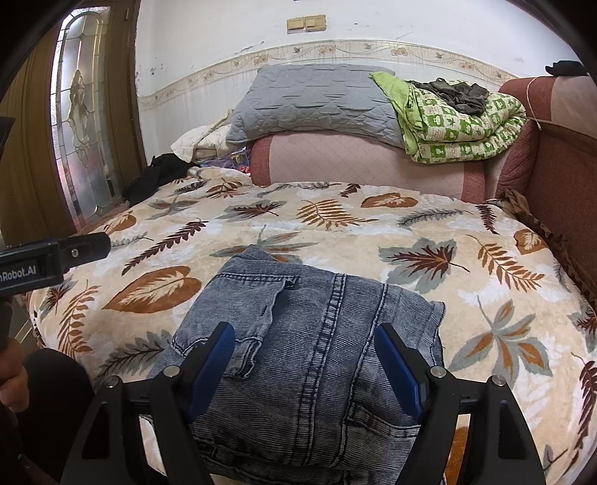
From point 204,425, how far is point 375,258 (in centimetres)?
30.5

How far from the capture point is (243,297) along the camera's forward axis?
211 mm

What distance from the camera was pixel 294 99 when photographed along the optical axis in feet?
1.939

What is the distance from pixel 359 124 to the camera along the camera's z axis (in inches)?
22.35

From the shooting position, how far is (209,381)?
0.075 metres

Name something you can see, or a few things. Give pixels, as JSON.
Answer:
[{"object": "white wall", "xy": [410, 22]}]

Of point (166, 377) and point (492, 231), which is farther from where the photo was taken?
point (492, 231)

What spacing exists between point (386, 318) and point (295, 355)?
0.271 ft

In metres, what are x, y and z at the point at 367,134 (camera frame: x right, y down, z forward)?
(0.193, -0.383, 0.586)

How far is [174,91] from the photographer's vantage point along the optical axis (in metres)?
0.864

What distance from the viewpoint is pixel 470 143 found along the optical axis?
0.447 meters

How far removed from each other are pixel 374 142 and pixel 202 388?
27.80 inches

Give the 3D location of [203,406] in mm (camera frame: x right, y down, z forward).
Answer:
(-36, 52, 66)

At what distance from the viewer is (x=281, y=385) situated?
135 mm

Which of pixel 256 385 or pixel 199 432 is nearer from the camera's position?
pixel 199 432

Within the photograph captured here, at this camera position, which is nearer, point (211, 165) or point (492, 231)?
point (492, 231)

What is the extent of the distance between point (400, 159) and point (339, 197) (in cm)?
23.3

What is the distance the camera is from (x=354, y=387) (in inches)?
5.37
